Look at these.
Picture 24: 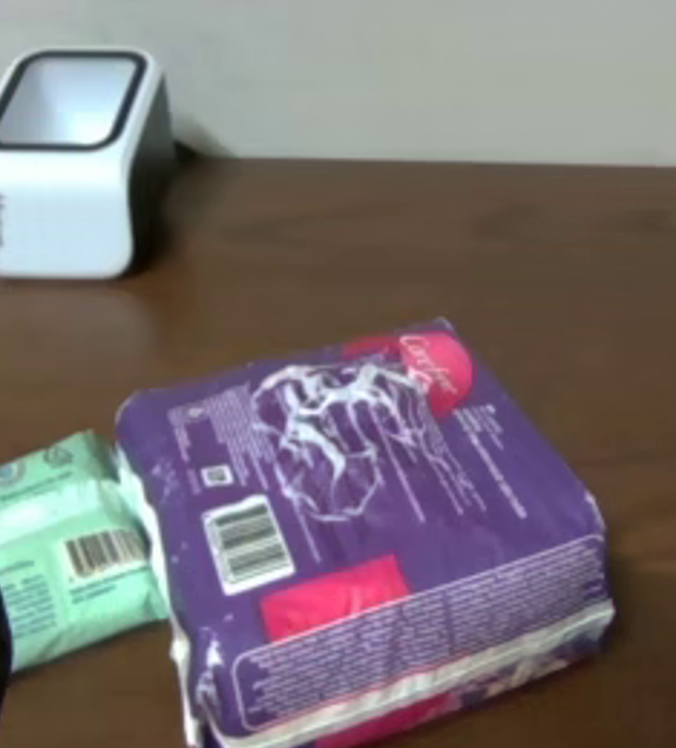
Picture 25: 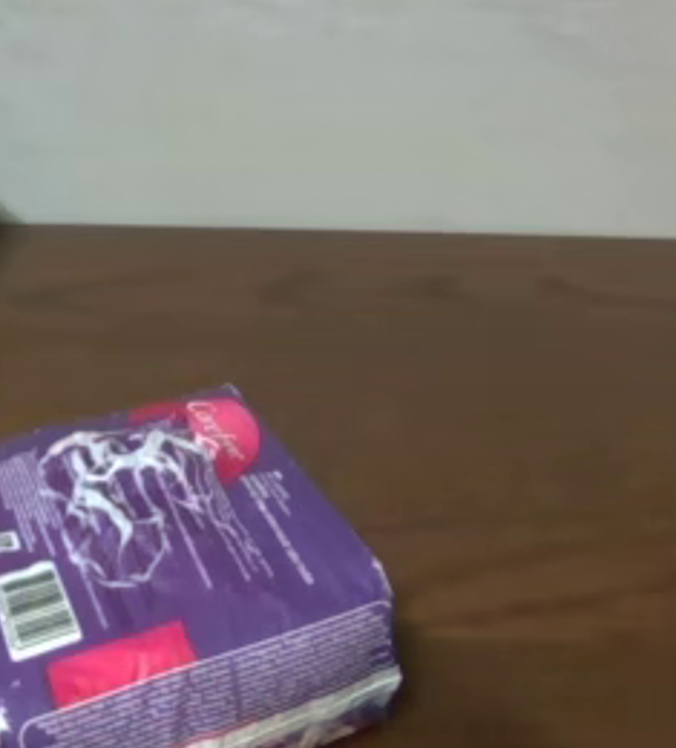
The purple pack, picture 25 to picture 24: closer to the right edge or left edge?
right edge
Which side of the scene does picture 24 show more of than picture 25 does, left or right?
left
